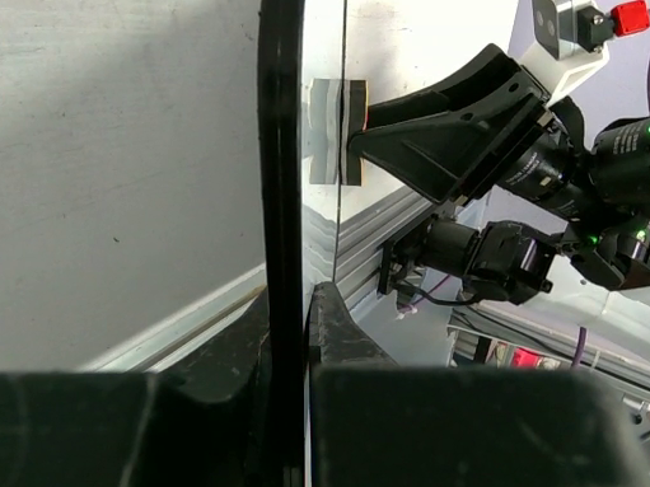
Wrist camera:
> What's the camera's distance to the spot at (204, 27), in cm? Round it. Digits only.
24
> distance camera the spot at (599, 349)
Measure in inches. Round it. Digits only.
33
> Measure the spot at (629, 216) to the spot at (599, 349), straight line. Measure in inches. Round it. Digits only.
21
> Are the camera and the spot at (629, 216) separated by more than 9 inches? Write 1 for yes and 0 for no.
1
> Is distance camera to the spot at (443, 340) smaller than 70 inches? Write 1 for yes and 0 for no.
1
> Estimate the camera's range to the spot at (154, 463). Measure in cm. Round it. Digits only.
4
